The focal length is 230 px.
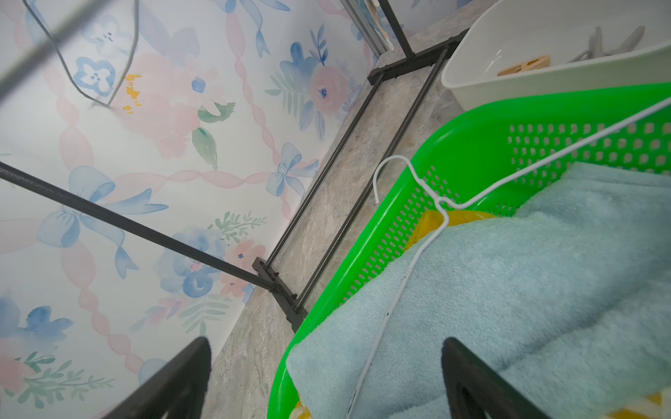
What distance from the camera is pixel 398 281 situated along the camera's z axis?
208 mm

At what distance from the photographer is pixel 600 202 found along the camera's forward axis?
0.567 feet

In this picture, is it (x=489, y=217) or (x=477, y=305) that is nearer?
(x=477, y=305)

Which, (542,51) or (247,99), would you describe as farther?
(247,99)

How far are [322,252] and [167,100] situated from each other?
439mm

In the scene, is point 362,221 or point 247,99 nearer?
point 362,221

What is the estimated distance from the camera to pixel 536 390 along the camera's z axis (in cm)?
11.3

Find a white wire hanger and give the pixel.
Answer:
(440,207)

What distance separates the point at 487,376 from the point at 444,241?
14.5 cm

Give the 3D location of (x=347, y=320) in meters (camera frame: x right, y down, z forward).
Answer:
(0.015, 0.093, 0.216)

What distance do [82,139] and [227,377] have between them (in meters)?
0.506

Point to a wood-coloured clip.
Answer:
(526, 64)

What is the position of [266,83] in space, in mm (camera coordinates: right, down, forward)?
(-164, -311, 601)

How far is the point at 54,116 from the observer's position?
0.405 meters

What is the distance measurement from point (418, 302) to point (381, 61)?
0.759 metres

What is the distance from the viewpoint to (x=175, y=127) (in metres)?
0.502

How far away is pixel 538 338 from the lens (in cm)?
13.8

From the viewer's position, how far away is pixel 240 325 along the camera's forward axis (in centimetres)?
54.1

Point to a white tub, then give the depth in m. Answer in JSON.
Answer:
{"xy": [507, 90], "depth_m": 0.286}

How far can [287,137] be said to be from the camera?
0.642 meters
